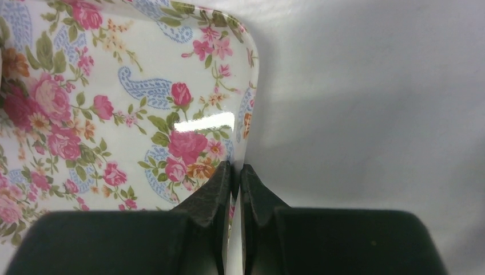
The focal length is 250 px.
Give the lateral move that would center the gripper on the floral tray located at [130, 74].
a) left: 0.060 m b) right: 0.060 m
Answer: a
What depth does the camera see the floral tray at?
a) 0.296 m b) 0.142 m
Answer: b
